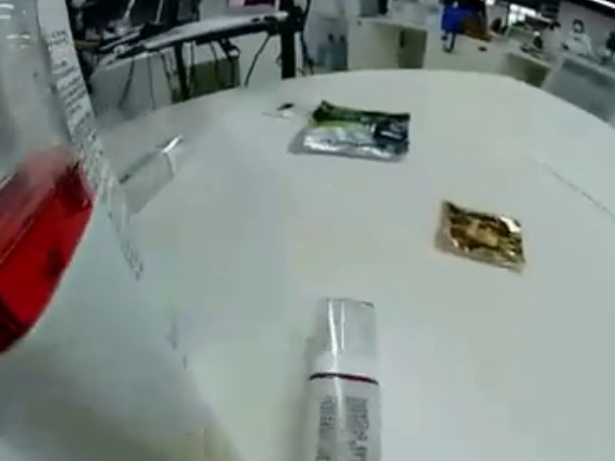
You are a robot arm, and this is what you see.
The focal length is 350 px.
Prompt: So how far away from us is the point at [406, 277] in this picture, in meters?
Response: 0.204m

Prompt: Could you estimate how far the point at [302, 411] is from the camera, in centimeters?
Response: 13.9cm

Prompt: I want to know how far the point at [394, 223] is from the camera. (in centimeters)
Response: 24.8cm

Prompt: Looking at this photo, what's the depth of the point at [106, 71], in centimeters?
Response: 150.4cm

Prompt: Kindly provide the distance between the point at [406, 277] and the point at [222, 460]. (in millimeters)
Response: 143mm

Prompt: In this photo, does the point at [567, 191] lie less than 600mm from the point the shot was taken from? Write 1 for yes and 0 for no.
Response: 1

